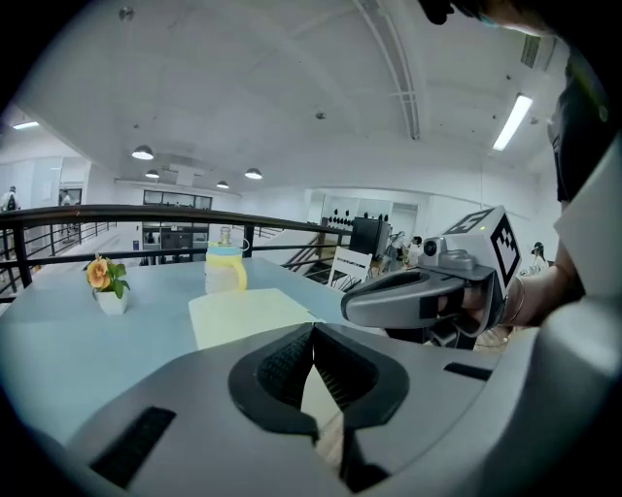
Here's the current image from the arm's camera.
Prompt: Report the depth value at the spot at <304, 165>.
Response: 4040 mm

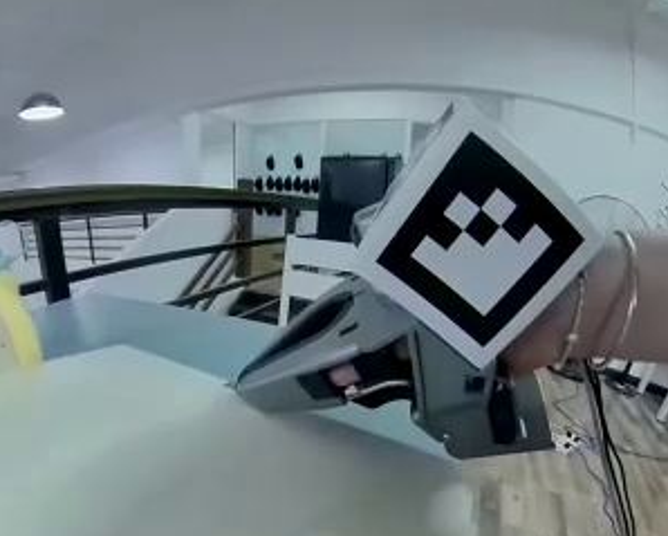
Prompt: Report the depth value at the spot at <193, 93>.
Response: 3734 mm

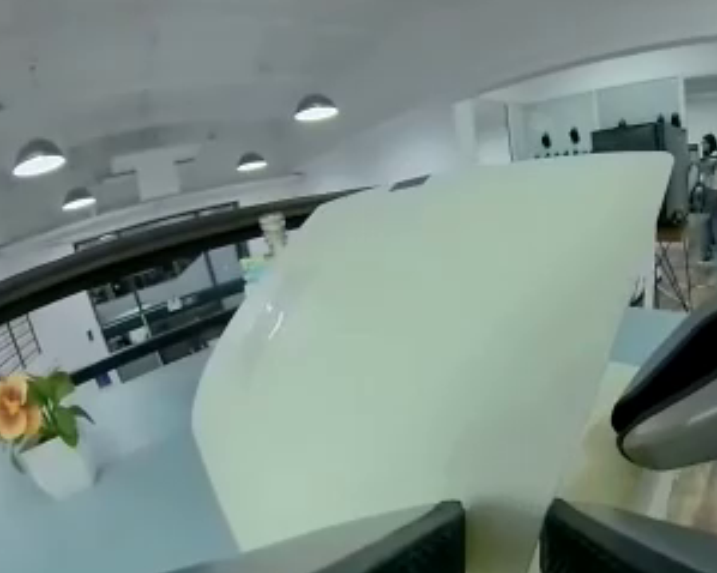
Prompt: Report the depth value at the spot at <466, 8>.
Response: 3329 mm

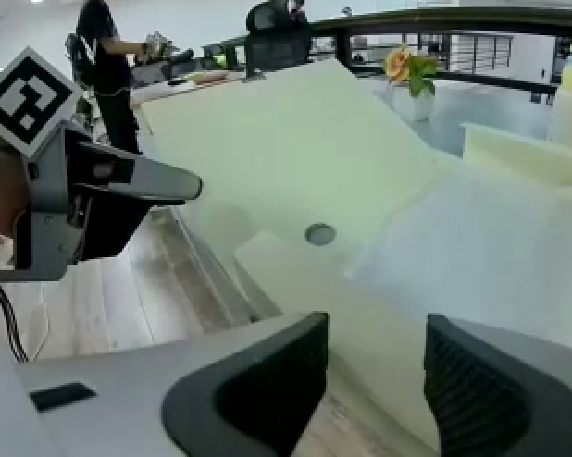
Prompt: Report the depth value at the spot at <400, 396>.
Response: 110 mm

